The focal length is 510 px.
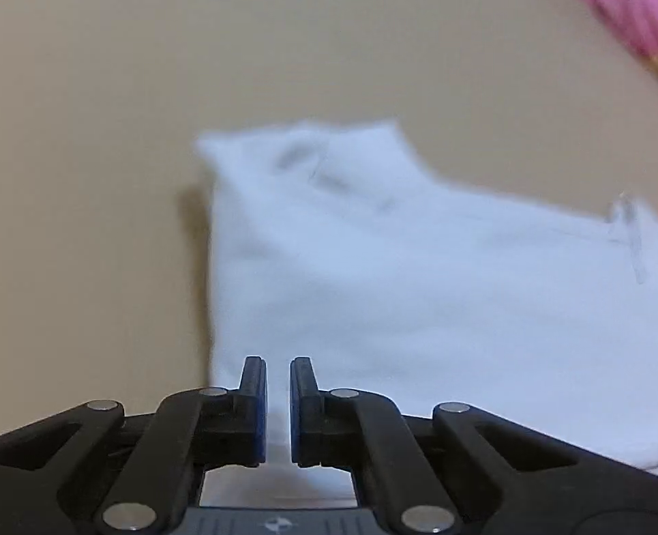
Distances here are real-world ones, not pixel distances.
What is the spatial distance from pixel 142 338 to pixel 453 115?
297 millimetres

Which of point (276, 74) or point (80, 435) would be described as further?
point (276, 74)

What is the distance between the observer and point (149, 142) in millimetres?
266

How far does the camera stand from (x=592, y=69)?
622 mm

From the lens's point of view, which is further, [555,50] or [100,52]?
[555,50]

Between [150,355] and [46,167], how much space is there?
0.123 metres

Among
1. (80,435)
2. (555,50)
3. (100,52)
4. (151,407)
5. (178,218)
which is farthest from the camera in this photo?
(555,50)

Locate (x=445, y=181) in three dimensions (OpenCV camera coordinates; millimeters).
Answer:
(77, -55, 324)

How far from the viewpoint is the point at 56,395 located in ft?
0.565

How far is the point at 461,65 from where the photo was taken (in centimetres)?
45.3

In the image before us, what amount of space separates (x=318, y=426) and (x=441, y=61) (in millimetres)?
421

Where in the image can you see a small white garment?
(440, 282)

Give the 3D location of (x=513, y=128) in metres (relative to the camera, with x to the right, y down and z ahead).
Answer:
(0.160, -0.117, 0.407)

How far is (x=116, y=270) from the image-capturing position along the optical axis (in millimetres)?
213

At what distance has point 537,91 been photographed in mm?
482

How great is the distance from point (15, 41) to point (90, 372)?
26.6 cm

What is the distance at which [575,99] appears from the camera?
0.513 meters

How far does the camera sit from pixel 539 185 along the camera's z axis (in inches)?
14.37
